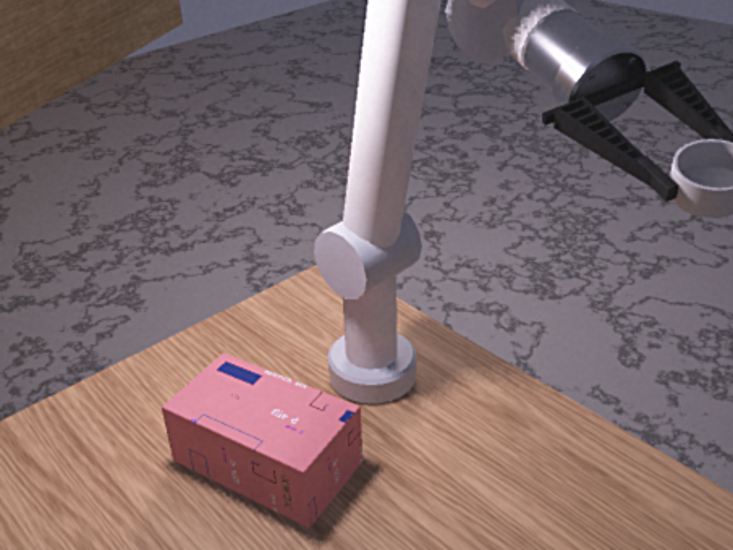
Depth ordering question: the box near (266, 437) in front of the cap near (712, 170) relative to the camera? No.
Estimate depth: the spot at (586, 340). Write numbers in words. Two hundred forty-two centimetres.
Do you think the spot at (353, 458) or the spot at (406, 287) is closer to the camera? The spot at (353, 458).
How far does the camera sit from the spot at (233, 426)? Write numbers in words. Seventy-seven centimetres.
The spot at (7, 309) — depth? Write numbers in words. Two hundred sixty-four centimetres.
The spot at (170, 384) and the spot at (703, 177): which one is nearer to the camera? The spot at (703, 177).
